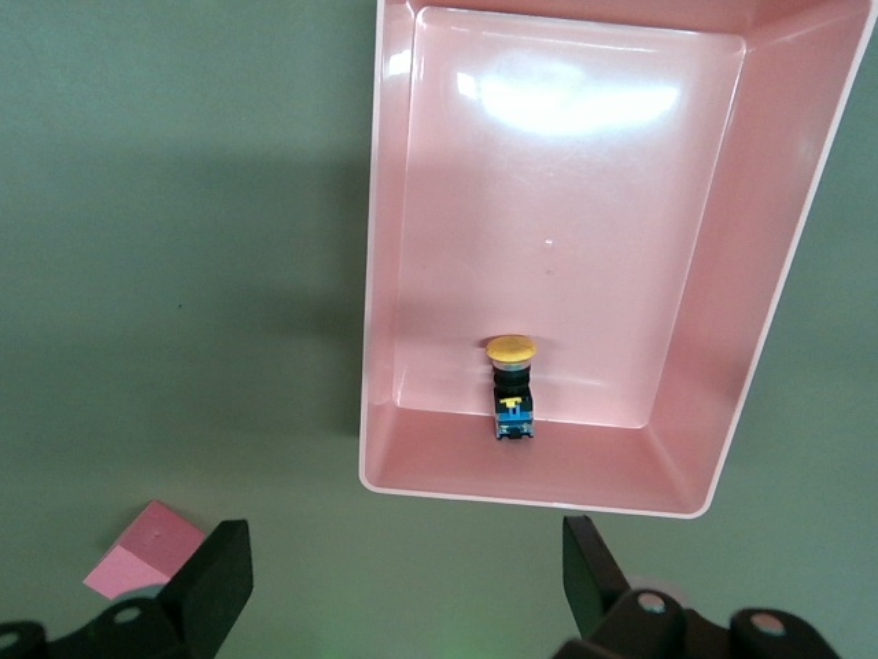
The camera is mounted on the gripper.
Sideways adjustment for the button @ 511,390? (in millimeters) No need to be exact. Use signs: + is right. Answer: 66
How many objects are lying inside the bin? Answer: There is one object inside the bin.
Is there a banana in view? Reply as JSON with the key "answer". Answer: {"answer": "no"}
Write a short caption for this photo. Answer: Robot gripper above a green work surface
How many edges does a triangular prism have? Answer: A triangular prism has nine edges.
